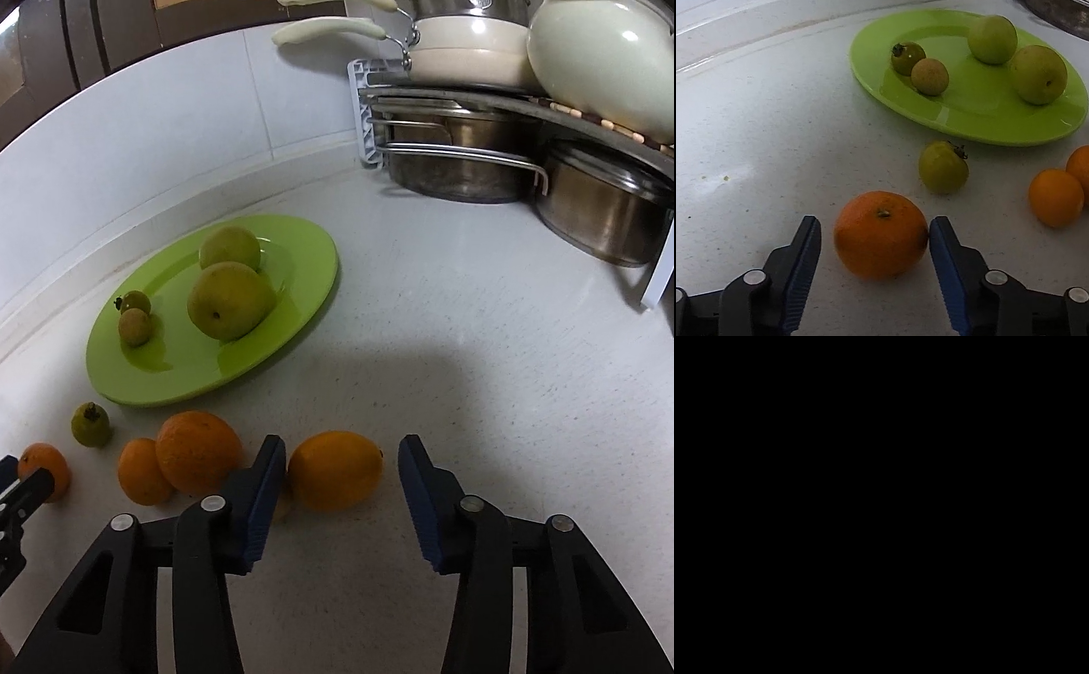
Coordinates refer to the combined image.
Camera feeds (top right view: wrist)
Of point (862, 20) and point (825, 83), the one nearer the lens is point (825, 83).
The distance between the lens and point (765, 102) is 21.6 centimetres.
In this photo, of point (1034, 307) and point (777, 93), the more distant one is point (777, 93).
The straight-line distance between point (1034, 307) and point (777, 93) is 22.8 centimetres.
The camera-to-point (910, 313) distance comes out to 12.1 centimetres.
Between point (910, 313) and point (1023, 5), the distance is 51.1 centimetres.
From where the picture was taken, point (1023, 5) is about 40.6 centimetres away.
